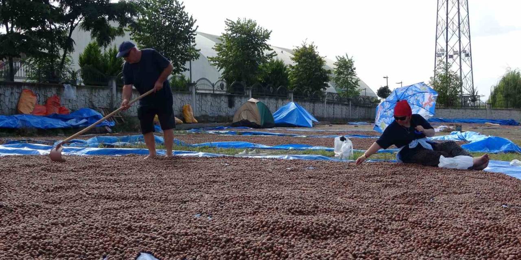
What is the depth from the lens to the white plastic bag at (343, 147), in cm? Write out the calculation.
Edges: (343, 136), (343, 159)
True span parallel to the image plane ≈ 29.6 cm
Span in pixels = 159 − 136 = 23 px
Focal length ≈ 460 px
Depth = focal length × true span / span in pixels = 460 × 29.6 / 23 = 592.0 cm
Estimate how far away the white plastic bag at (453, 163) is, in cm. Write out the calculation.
Edges: (439, 162), (473, 162)
True span parallel to the image plane ≈ 34.4 cm
Span in pixels = 473 − 439 = 34 px
Depth = focal length × true span / span in pixels = 460 × 34.4 / 34 = 465.4 cm
